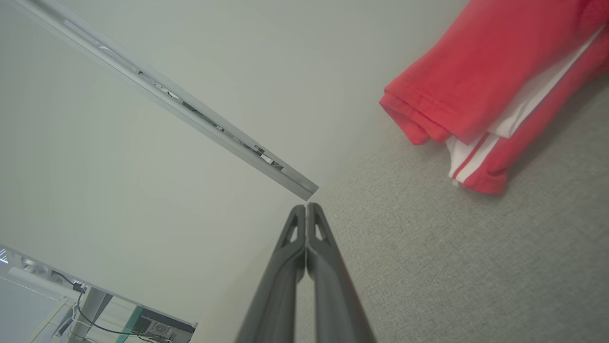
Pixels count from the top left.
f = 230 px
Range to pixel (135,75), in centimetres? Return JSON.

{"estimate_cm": 61.5}

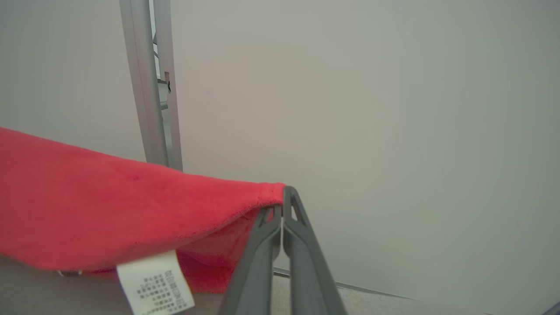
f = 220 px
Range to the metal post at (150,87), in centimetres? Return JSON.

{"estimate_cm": 37.0}

